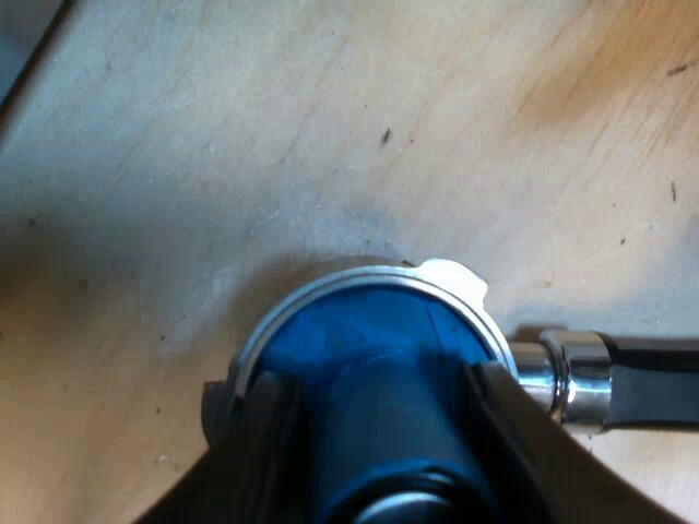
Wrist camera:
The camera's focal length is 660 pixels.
> What depth would a depth sensor at the camera report for the blue tamper at x=365, y=349 in cm? Round it. Format: JSON
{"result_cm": 12}
> How far are the spot at pixel x=106, y=23 and the blue tamper at x=365, y=349 from each other in cm? Round it. Format: JSON
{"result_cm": 9}
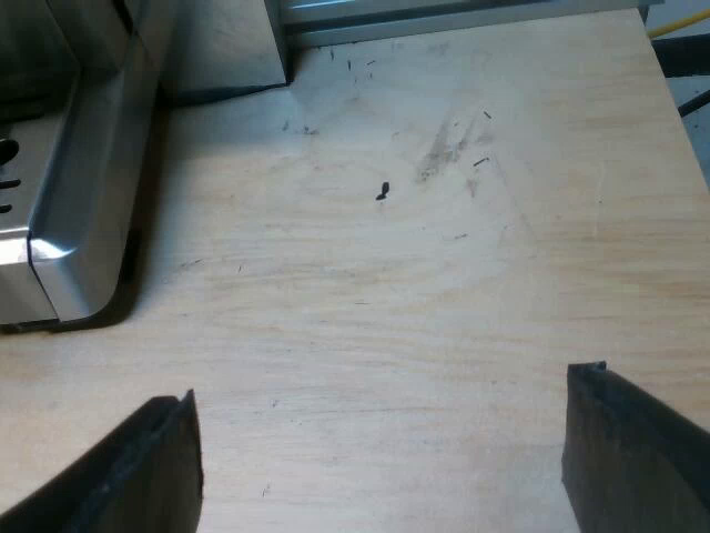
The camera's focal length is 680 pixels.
> What depth would a depth sensor at the camera report for the spot at pixel x=418, y=379 in cm? Round it. Format: JSON
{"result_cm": 30}
> How far are the spot at pixel x=670, y=359 and the machine at x=67, y=200 from each other in cm? Round it. Format: JSON
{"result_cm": 28}
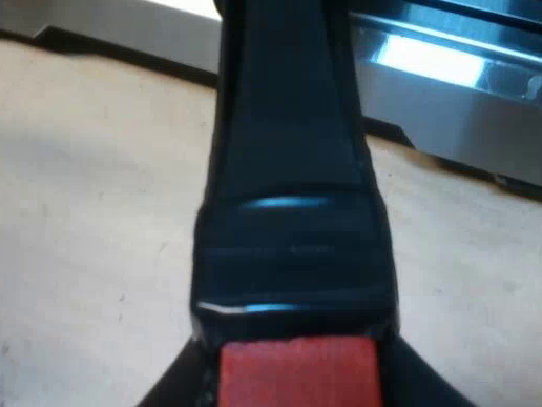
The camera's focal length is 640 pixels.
> What depth would a depth sensor at the camera report for the handle at x=289, y=155 in cm? Round it. Format: JSON
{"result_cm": 9}
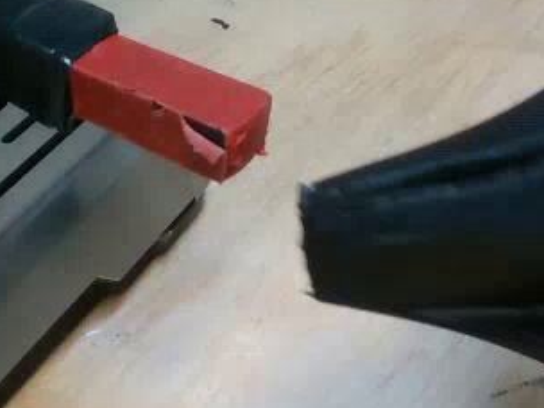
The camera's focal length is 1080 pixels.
> What depth would a depth sensor at the camera report for the spot at pixel x=272, y=224 in cm? Round it. Format: JSON
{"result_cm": 45}
